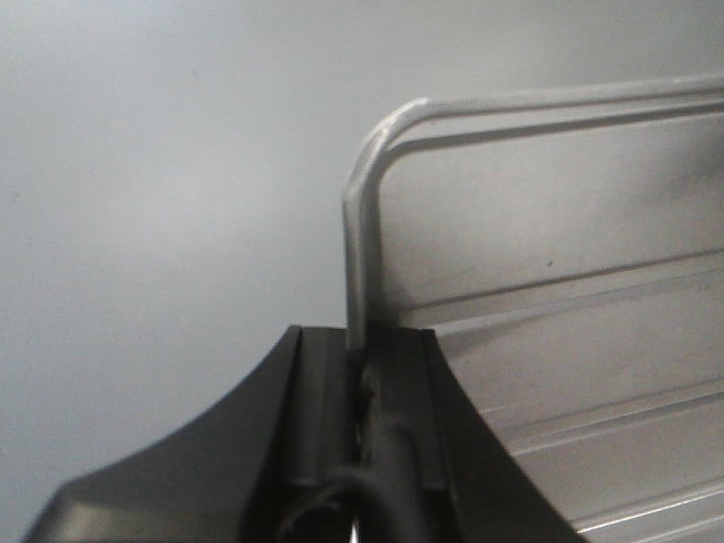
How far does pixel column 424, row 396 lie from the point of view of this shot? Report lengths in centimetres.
9.4 centimetres
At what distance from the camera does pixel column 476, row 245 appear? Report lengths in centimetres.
13.8 centimetres
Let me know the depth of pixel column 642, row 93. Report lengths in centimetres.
15.9 centimetres
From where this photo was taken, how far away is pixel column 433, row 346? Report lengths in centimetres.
11.3 centimetres
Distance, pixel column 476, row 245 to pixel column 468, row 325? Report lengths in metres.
0.024 metres
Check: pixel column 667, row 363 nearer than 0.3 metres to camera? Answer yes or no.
yes
